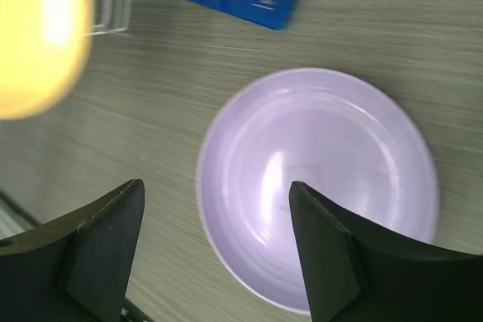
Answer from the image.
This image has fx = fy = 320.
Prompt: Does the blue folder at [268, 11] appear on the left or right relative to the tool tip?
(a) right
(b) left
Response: a

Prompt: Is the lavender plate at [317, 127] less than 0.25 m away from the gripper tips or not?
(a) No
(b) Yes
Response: b

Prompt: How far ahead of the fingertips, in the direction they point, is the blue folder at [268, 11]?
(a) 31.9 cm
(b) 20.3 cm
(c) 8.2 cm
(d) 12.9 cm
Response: b

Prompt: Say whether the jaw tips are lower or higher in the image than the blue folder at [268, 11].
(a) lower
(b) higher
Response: a

